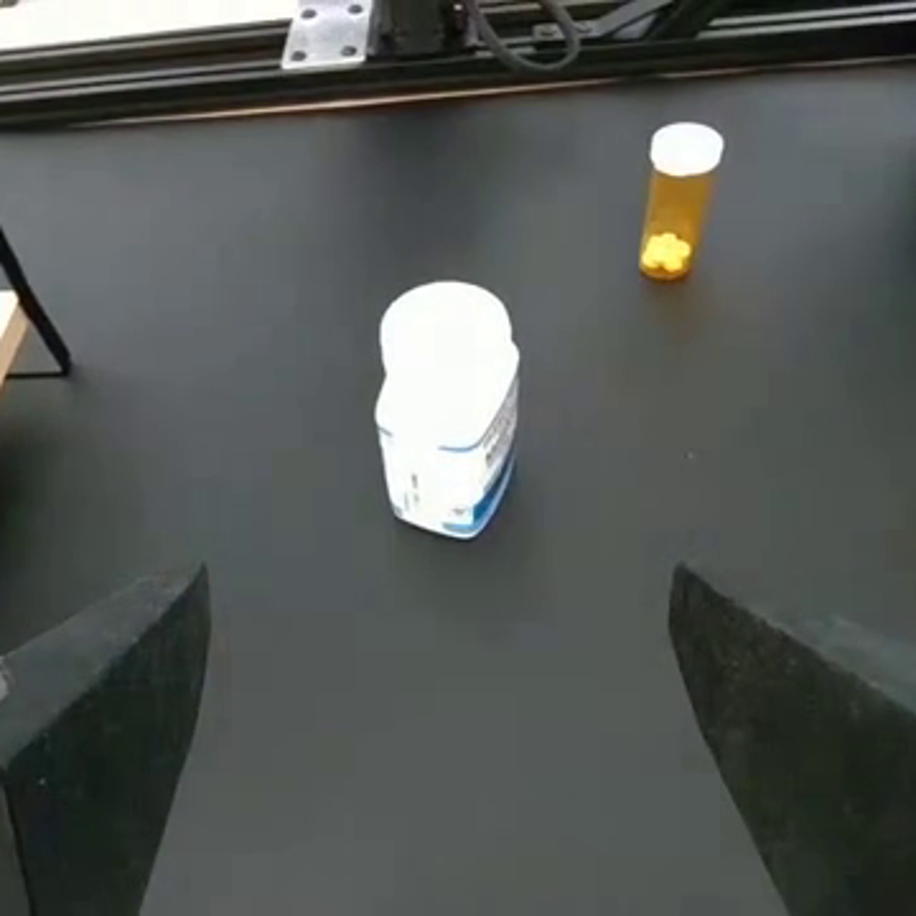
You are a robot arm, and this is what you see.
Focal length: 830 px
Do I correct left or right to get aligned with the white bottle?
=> right
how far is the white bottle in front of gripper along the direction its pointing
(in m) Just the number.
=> 0.150
